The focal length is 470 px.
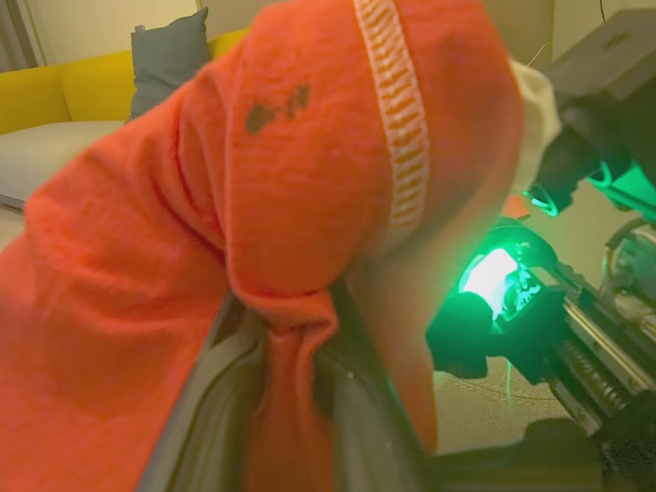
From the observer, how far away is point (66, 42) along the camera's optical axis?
3.08m

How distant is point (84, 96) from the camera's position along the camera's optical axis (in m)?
2.54

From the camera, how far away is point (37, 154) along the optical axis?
6.078ft

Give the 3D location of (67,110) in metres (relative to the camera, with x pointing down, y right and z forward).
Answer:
(-0.830, -1.591, 2.710)

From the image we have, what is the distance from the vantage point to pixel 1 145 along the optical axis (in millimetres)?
2154

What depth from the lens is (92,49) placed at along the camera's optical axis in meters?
2.93

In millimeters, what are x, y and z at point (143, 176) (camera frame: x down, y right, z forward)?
(-16, -42, 102)

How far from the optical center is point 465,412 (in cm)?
41.0

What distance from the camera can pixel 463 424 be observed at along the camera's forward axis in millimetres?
410

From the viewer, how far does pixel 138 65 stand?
194.9 centimetres

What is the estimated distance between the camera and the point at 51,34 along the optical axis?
10.363ft

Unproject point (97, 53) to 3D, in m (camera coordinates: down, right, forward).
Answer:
(-1.270, -1.515, 2.911)
